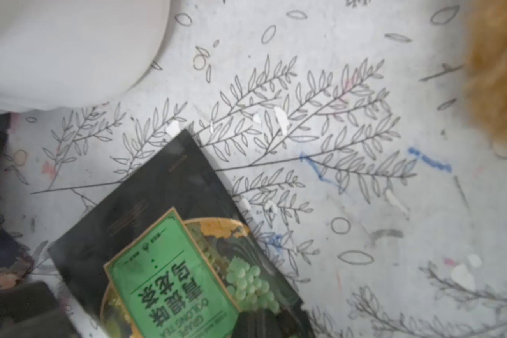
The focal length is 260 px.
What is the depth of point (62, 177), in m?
0.125
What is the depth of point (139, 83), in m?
0.116
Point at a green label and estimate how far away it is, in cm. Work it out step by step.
Location: (184, 312)
Endpoints: (133, 319), (212, 271)
Size in the image = √((212 - 133)² + (319 - 271)²) = 92 px
Physical size ≈ 3.8 cm
Depth = focal length · physical size / size in the image = 260 · 3.8 / 92 = 10.7 cm
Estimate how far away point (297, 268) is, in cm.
9.6
